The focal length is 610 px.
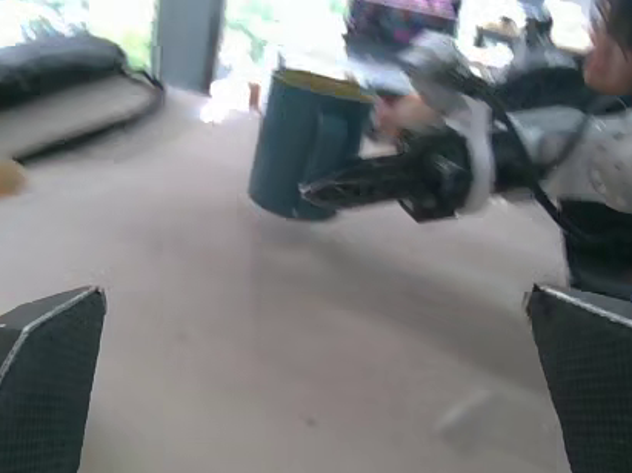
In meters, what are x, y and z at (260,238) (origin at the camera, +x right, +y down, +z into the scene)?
(-0.043, 0.002, 0.465)

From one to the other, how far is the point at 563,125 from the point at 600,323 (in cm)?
36.6

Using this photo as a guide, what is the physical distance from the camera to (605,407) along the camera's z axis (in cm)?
8.1

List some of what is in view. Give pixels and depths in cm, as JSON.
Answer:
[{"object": "mug", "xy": [300, 146], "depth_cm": 44.0}]

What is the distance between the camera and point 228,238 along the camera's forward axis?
1.484 ft

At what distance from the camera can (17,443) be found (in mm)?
64

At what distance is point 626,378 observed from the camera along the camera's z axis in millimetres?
77

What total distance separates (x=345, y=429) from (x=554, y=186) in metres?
0.231

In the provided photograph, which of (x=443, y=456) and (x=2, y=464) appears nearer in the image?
(x=2, y=464)

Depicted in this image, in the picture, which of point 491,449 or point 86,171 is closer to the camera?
point 491,449

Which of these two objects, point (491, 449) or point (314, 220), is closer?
point (491, 449)

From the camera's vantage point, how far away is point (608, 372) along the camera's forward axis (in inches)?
3.19

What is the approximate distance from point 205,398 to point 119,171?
1.021 ft

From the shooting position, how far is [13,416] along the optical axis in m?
0.064

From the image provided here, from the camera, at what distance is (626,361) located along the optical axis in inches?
3.05

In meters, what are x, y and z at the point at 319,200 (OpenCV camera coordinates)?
(0.002, -0.025, 0.432)

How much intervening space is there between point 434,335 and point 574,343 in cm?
30.4

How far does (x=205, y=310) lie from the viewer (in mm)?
350
